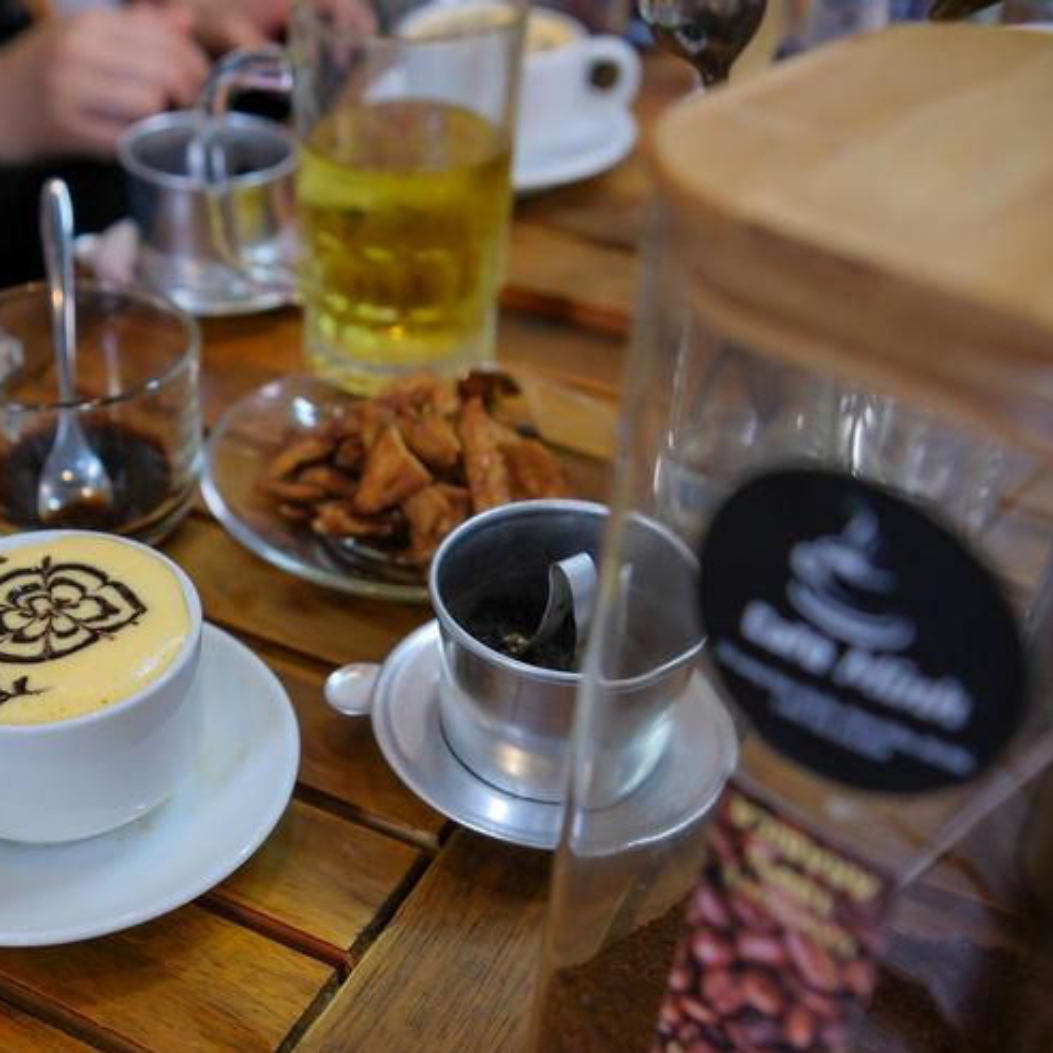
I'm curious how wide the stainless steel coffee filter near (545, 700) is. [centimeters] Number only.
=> 7.1
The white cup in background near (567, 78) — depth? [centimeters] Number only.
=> 86.2
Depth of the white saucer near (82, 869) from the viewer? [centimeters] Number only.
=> 48.8
